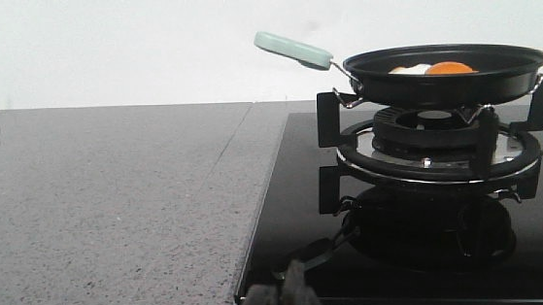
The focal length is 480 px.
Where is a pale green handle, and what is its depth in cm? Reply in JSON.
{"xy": [310, 55], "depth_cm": 37.6}
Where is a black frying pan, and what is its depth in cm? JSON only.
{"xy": [506, 75], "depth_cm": 33.7}
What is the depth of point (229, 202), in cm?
38.3
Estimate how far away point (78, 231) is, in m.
0.347
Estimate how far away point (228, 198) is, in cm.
38.9
